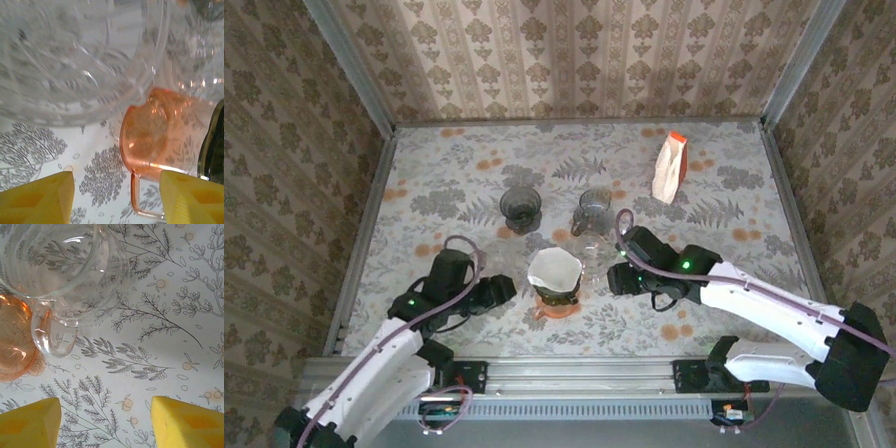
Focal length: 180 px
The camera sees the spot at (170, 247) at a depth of 192 mm.
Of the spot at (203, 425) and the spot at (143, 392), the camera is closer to the spot at (203, 425).
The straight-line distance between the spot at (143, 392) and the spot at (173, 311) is 92 mm.
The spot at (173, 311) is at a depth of 192 mm.
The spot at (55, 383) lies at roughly 213 mm from the camera.
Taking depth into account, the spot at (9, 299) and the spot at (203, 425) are 237 mm apart.
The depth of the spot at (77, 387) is 209 mm.
